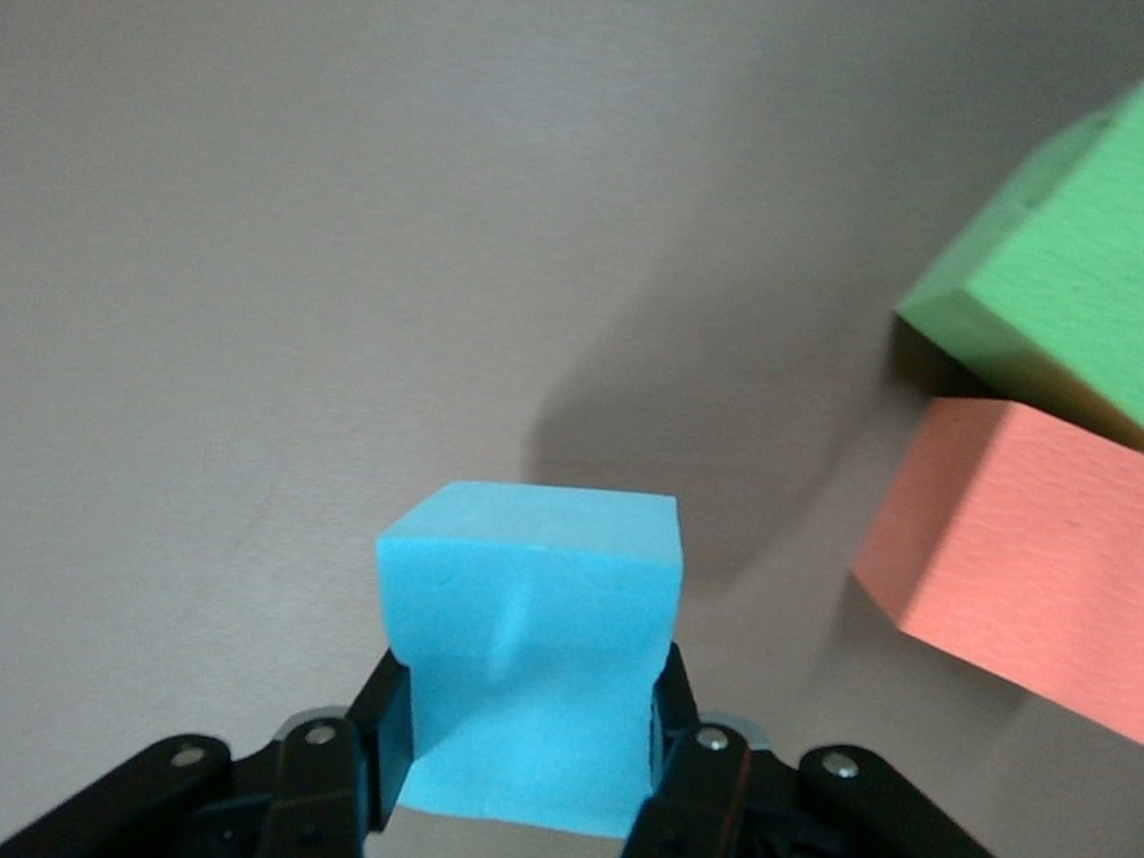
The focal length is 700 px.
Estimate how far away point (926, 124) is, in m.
0.20
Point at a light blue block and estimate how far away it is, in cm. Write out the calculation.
Position in the image: (529, 597)
Opposite edges: (390, 644), (661, 668)
Apparent size = sqrt((661 - 390)^2 + (668 - 644)^2) = 272 px
Real size ≈ 5.4 cm
Distance from the camera = focal length * real size / apparent size = 700 * 5.4 / 272 = 13.9 cm
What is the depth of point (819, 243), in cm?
20.8
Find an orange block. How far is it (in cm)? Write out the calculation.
Position in the image: (1003, 553)
Opposite edges: (990, 670), (1099, 437)
Apparent size = sqrt((1099 - 990)^2 + (670 - 437)^2) = 257 px
Real size ≈ 6.0 cm
Distance from the camera = focal length * real size / apparent size = 700 * 6.0 / 257 = 16.3 cm
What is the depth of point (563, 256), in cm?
21.3
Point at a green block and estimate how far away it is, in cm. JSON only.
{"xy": [1034, 295], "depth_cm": 15.5}
